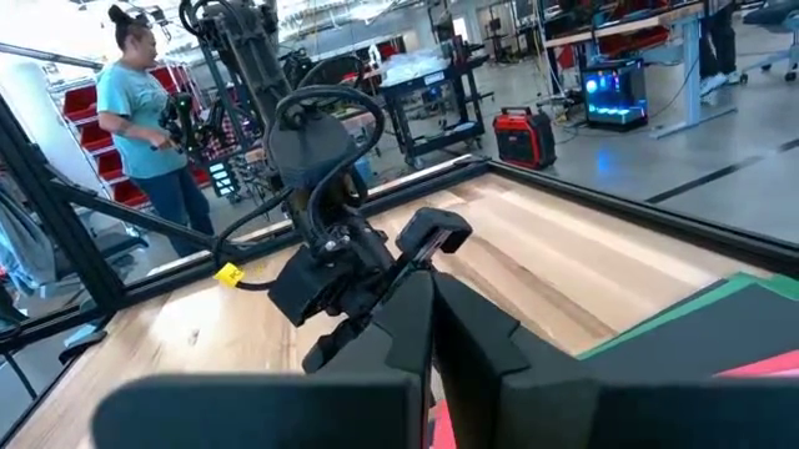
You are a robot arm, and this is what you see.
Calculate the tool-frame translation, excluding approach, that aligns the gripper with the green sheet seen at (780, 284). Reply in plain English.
In the end effector's frame, pointing the fingers straight at the green sheet seen at (780, 284) calls for a shift of 28.5cm to the right and 9.7cm down.
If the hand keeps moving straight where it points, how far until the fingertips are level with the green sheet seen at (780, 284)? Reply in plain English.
Ignoring sideways offset, the green sheet seen at (780, 284) is ahead of the fingertips along the approach axis by 17.8cm.
